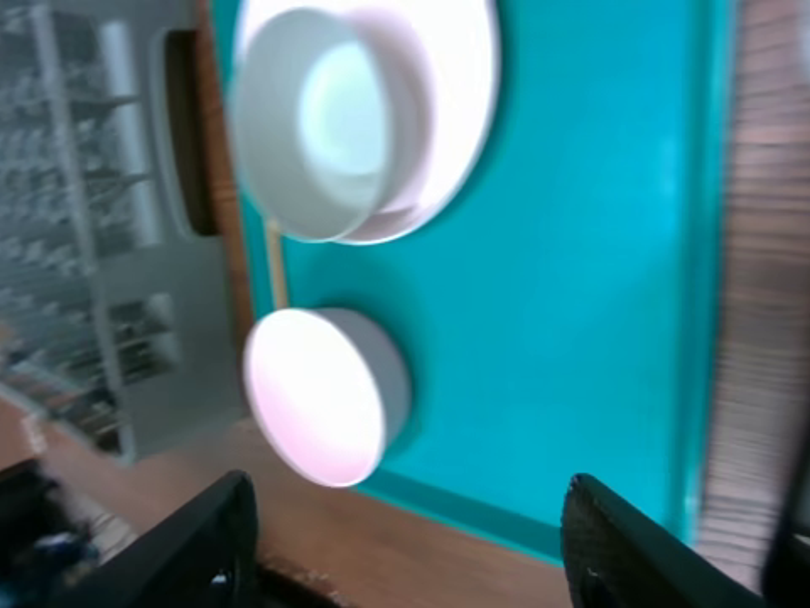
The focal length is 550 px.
### I'm the arm. In my wrist camera, how far is the white plate at (439,34) above or below where I'm pointing (centimeters)? Leave out the unit. Use signs: + is down.
-8.0

### What direction, left or right, puts the gripper in line with the teal tray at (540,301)?
right

### In gripper-forward terms, how far away is the white plate at (439,34) from the tips (centimeters)? Leave out the unit.
23.7

### How far ahead, along the approach direction, is the teal tray from the gripper fingers (centimeters)? Leave out the unit.
19.4

